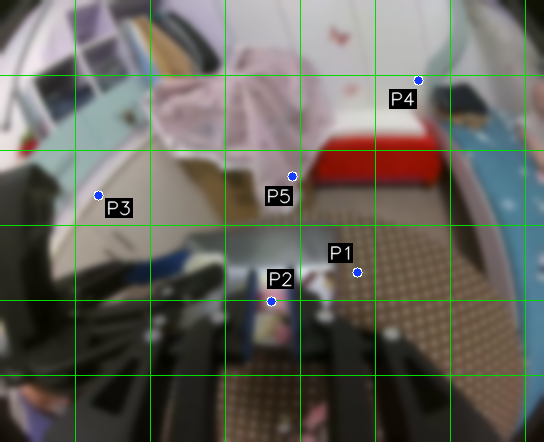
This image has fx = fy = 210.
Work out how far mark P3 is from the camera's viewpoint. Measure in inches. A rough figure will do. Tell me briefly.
About 22 inches.

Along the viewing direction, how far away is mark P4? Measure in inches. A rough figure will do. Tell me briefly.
It's roughly 33 inches from the lens.

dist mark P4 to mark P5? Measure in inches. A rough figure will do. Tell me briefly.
approx 42 inches

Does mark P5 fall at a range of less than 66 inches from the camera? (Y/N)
Y

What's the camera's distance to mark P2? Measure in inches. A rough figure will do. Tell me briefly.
Roughly 5 inches from the viewpoint.

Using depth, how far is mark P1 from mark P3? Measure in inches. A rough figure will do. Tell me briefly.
Approximately 31 inches.

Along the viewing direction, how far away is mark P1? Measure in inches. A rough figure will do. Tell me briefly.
It's about 8 inches away.

